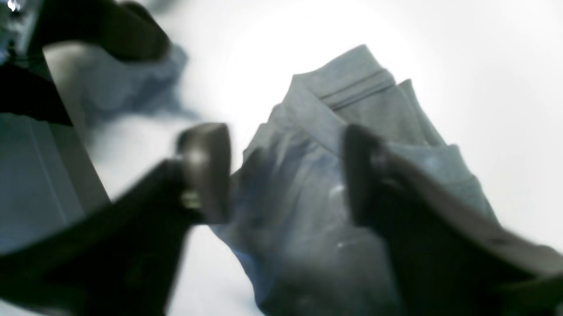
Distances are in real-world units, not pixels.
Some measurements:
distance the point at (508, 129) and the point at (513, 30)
Approx. 6.4 cm
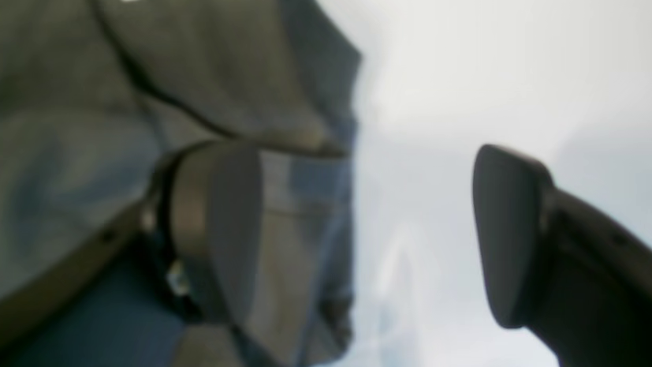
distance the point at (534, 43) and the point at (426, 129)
Approx. 5.8 cm
